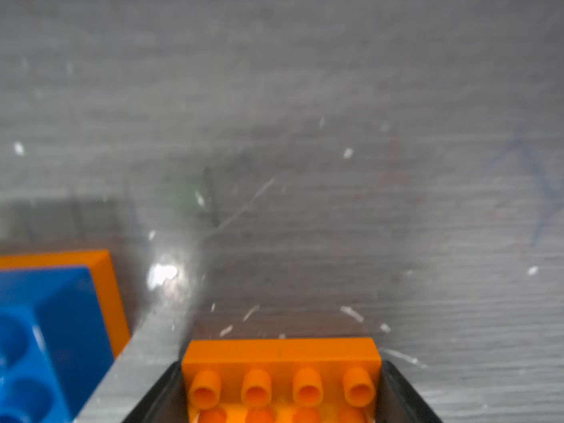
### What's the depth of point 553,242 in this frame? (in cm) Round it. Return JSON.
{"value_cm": 8}

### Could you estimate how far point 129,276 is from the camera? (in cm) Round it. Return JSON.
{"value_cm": 8}

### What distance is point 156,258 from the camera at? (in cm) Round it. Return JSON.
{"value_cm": 8}

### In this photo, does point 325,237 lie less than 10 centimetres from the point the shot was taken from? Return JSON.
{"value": true}

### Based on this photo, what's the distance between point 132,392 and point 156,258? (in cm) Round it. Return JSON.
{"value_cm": 5}

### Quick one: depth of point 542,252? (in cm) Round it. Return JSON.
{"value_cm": 8}

